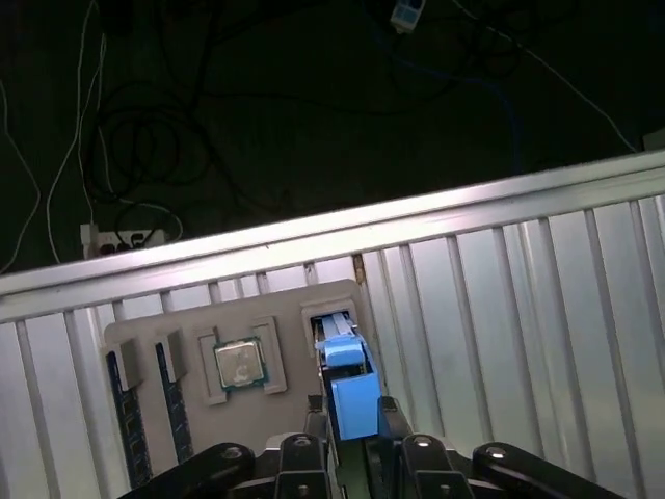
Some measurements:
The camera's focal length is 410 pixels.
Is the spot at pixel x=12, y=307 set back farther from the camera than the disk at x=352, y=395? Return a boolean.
true
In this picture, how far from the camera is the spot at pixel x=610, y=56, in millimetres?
1193 mm
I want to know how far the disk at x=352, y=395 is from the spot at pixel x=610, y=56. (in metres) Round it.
1.45 m
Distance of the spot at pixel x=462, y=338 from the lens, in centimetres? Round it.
34 cm
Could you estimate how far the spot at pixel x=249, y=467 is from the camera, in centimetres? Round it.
10 cm
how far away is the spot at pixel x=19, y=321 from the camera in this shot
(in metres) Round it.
0.33 m
